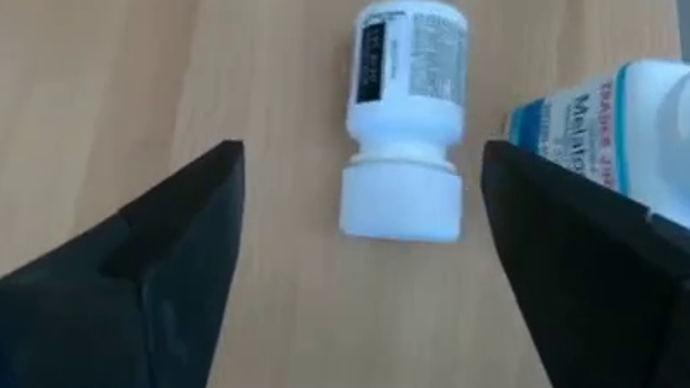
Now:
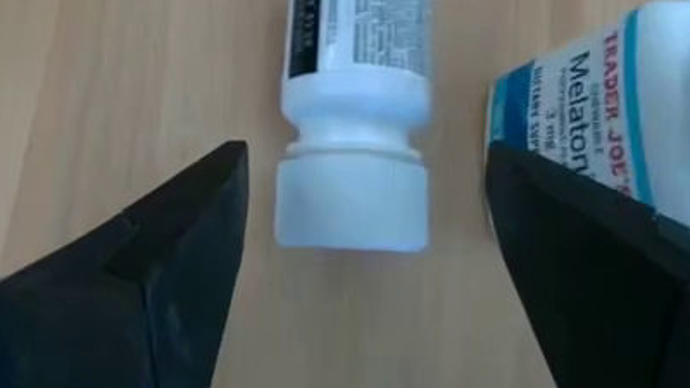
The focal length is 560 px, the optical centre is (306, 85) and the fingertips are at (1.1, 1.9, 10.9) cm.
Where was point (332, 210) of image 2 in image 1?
[386, 208]
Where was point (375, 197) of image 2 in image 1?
[419, 198]
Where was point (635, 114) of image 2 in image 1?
[622, 145]
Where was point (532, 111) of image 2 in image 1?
[542, 137]
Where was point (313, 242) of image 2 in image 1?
[371, 232]
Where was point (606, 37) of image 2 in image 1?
[602, 84]
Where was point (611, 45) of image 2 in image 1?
[606, 91]
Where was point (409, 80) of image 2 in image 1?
[449, 108]
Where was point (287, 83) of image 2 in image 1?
[353, 107]
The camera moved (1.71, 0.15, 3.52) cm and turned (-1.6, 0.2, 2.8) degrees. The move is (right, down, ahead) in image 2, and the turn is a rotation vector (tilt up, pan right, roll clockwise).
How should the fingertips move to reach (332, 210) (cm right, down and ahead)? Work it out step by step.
Same point in image 1: (386, 208)
Lens distortion: small
Corrected for the turn = (386, 208) rotated by (1.6, -0.2, -2.8) degrees = (389, 188)
Disparity in x = 389 - 332 = 57 px
Pixels from centre = 389 - 306 = 83 px
Depth = (focal length × move right - pixels from centre × move ahead) / disparity = (560 × 1.71 - 83 × 3.52) / 57 = (957.6 - 292.16) / 57 = 665.44 / 57 = 11.7 cm
Right of the camera = (x - centre x) × depth / focal length = (332 - 306) × 11.7 / 560 = 0.5 cm
Down from the camera = (y - centre y) × depth / focal length = (210 - 85) × 11.7 / 560 = 2.6 cm
From the fingertips = (right, down, depth) - fingertips = (0.5, 2.6, 11.7) - (1.1, 1.9, 10.9) = (-0.6, 0.7, 0.8) cm
Would the fingertips close on that exact spot? maybe
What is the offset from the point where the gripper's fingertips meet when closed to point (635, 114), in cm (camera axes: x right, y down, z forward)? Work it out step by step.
Same point in image 1: (622, 145)
Lens distortion: small
Corrected for the turn = (622, 145) rotated by (1.6, -0.2, -2.8) degrees = (621, 114)
Disparity in x = 621 - 635 = -14 px
Pixels from centre = 621 - 306 = 315 px
Depth = (focal length × move right - pixels from centre × move ahead) / disparity = (560 × 1.71 - 315 × 3.52) / (-14) = (957.6 - 1108.8) / (-14) = -151.2 / (-14) = 10.8 cm
Right of the camera = (x - centre x) × depth / focal length = (635 - 306) × 10.8 / 560 = 6.3 cm
Down from the camera = (y - centre y) × depth / focal length = (114 - 85) × 10.8 / 560 = 0.6 cm
From the fingertips = (right, down, depth) - fingertips = (6.3, 0.6, 10.8) - (1.1, 1.9, 10.9) = (5.2, -1.3, -0.1) cm
Would the fingertips close on that exact spot? no
